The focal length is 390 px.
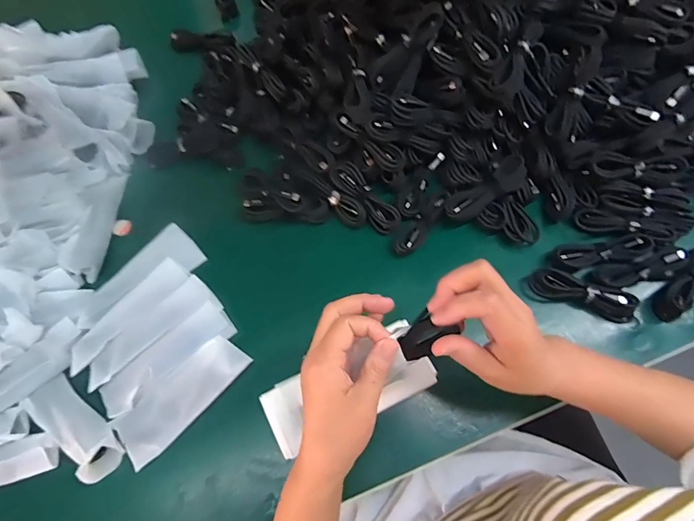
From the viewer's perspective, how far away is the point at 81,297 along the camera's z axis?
0.491 metres

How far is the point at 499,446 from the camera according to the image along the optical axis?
1.604ft

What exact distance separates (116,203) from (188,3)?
1.525 feet

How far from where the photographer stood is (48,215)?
498mm

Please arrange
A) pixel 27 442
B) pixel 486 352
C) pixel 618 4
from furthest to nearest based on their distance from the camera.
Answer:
pixel 618 4 > pixel 27 442 > pixel 486 352

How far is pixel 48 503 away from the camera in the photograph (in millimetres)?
511

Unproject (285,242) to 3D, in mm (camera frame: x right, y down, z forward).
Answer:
(-86, -25, 556)

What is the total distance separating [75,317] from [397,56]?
0.488 meters

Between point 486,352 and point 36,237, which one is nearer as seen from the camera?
point 486,352

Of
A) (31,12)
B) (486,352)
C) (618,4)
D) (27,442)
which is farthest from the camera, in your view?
(31,12)

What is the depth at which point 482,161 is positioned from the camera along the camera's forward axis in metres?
0.509

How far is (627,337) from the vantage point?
434mm

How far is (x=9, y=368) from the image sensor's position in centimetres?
45.0

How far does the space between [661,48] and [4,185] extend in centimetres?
79.8

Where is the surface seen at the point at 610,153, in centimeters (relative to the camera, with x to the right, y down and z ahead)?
(32.9, -13.4, 47.5)

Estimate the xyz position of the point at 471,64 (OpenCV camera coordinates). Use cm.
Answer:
(14.9, -23.3, 45.9)

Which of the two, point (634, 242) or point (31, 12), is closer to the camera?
point (634, 242)

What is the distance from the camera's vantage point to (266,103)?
0.536 m

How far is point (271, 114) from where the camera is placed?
537 mm

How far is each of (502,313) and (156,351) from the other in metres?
0.361

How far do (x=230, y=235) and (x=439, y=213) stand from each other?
0.279 meters

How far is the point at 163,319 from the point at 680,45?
70.2 cm

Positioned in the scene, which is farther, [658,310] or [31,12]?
[31,12]
